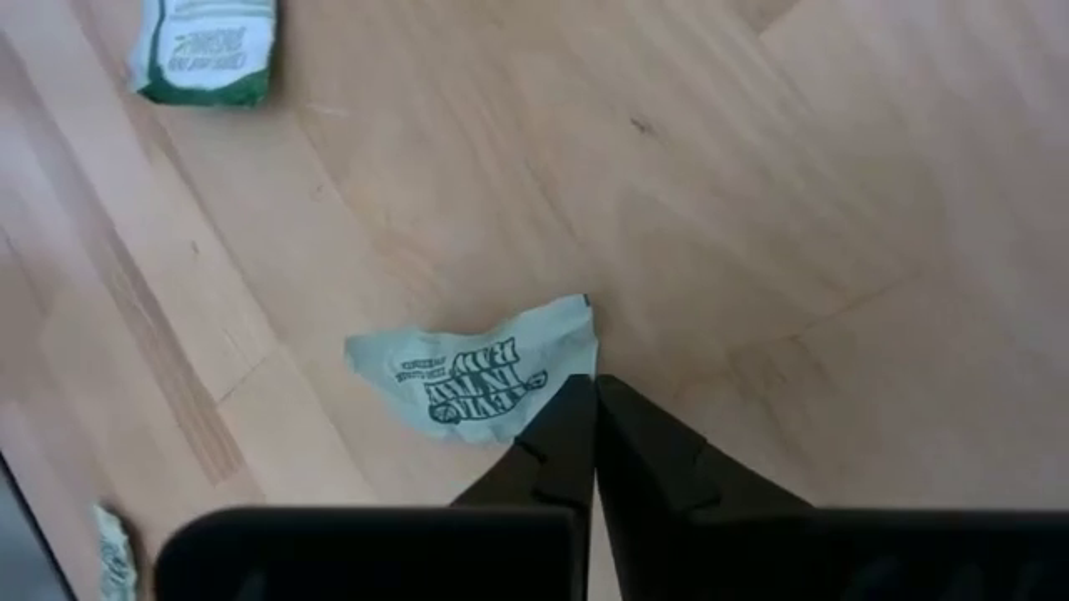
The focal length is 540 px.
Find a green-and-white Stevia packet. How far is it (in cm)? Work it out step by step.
Pixel: (470, 384)
Edges: (469, 336), (489, 441)
Size in pixels = sqrt((489 - 469)^2 + (441 - 336)^2) = 107 px
Physical size: about 2.5 cm
Depth = focal length * physical size / size in pixels = 540 * 2.5 / 107 = 12.6 cm
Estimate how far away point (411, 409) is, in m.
0.131
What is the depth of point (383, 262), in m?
0.134
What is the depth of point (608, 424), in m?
0.086
